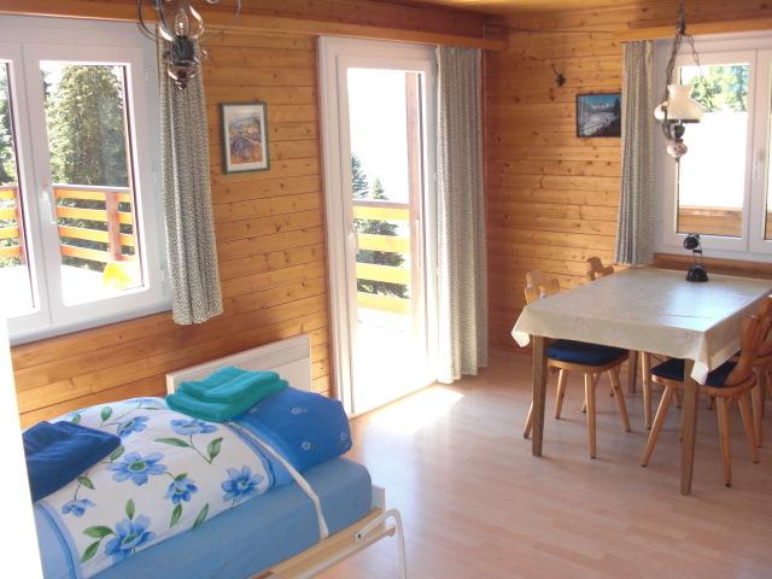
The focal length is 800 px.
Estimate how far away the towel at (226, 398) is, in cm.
296.0
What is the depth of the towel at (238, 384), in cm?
297.3
